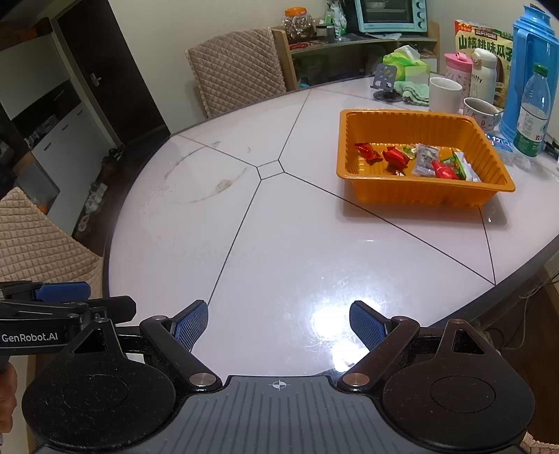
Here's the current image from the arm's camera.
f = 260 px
For my depth test, please say which of the bare white table at pixel (196, 223) and the orange tray at pixel (424, 195) is the farther object.
[a] the bare white table
[b] the orange tray
a
Between the wrapped snacks at pixel (427, 155) and the point at (298, 133), which is at greater depth?
[a] the point at (298, 133)
[b] the wrapped snacks at pixel (427, 155)
a
Distance of the point at (397, 310) from the lens?
[a] 28 centimetres
[b] 15 centimetres
a
Tell me the distance between the camera and the point at (207, 337).
[a] 15 centimetres
[b] 31 centimetres
b
Could you estimate how much farther the point at (72, 257) is from the camera than the point at (263, 235)?
[a] 25 centimetres
[b] 44 centimetres
[c] 8 centimetres
[d] 14 centimetres
b
Between the point at (89, 72) and the point at (183, 175), what's closest to the camera?
[a] the point at (89, 72)
[b] the point at (183, 175)
b
